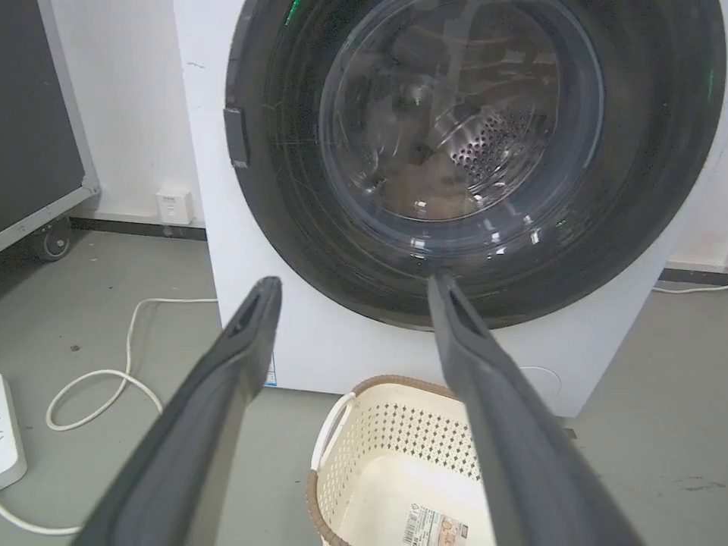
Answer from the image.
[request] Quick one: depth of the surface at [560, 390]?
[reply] Depth: 61.5 cm.
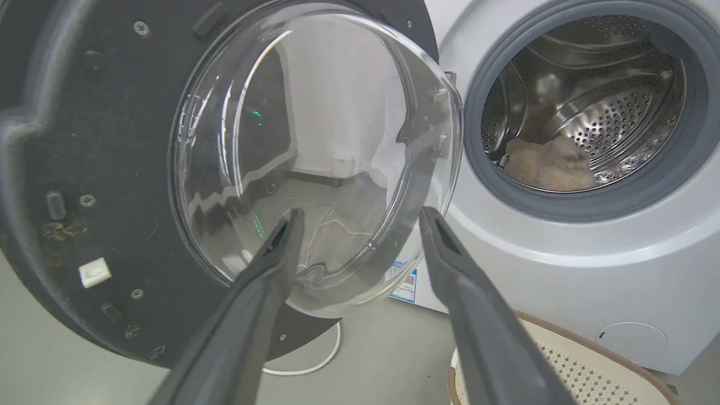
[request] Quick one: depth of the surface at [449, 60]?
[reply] Depth: 44.4 cm.
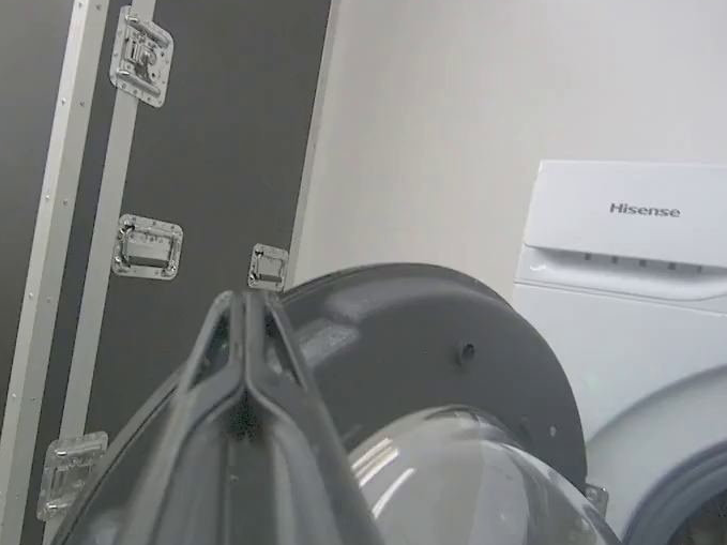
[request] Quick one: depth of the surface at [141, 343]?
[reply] Depth: 81.9 cm.
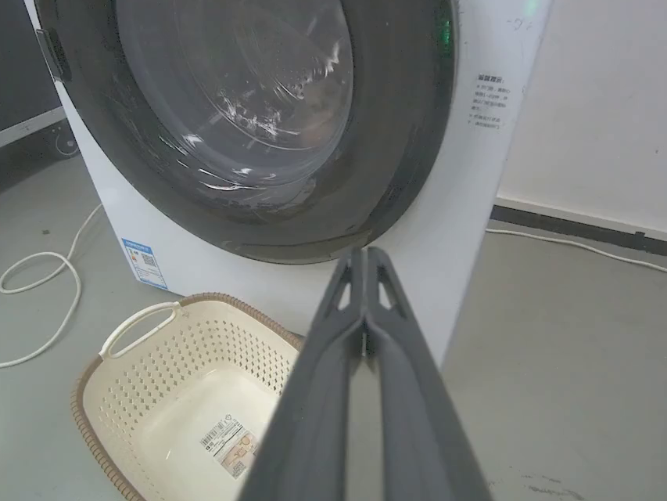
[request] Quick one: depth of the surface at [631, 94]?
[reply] Depth: 71.1 cm.
